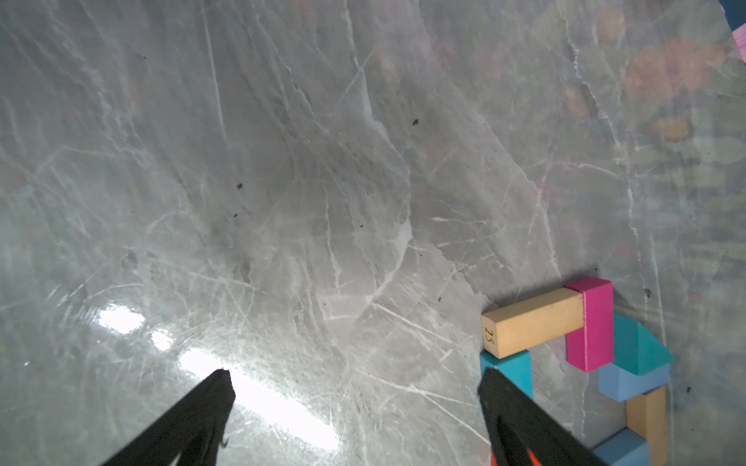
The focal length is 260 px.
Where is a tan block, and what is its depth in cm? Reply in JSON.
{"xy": [524, 324], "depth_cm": 17.5}
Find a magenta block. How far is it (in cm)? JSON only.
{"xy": [591, 340], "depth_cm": 19.2}
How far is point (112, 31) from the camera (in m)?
0.114
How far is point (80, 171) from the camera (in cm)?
11.6
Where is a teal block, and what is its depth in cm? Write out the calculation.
Location: (641, 353)
Opposite edges: (616, 365), (649, 332)
Size in the image = √((649 - 616)² + (365 - 332)²) = 47 px
True size ≈ 3.2 cm
Distance = focal length × true size / size in the image = 260 × 3.2 / 47 = 17.7 cm
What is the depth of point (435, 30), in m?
0.153
